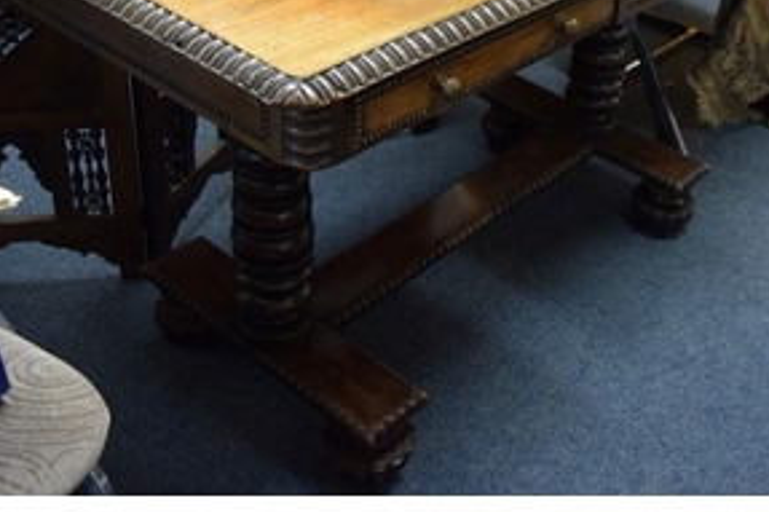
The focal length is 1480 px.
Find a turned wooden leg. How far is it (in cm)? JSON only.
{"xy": [271, 245], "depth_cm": 235.9}
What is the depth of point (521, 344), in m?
2.756
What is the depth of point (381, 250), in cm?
271.9
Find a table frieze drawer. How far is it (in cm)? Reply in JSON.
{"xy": [478, 65], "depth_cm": 212.0}
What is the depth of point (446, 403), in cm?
261.1
